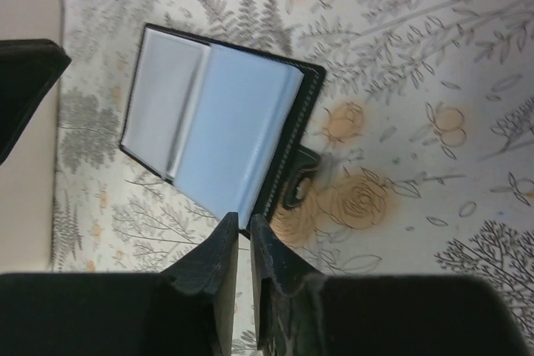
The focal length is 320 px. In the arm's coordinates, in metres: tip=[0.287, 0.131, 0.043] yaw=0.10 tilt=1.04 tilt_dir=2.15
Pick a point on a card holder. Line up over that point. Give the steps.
Card holder: pixel (223, 96)
Spot straight below the gripper: (287, 213)
Gap right in the picture ≈ -0.040 m
Gap up in the picture ≈ 0.071 m
Picture right, in the arm's axes = (cos(yaw), sin(yaw)) = (cos(0.10), sin(0.10)) = (0.995, 0.100)
Picture up, in the arm's axes = (-sin(yaw), cos(yaw)) = (-0.100, 0.995)
Move = gap right × picture right + gap up × picture up = -0.040 × (0.995, 0.100) + 0.071 × (-0.100, 0.995) = (-0.047, 0.067) m
New position = tip + move = (0.287, 0.131) + (-0.047, 0.067) = (0.240, 0.198) m
Length of the move = √((-0.047)² + 0.067²) = 0.082 m
Lined up already (within 0.02 m)? 0.082 ≥ 0.02, so no
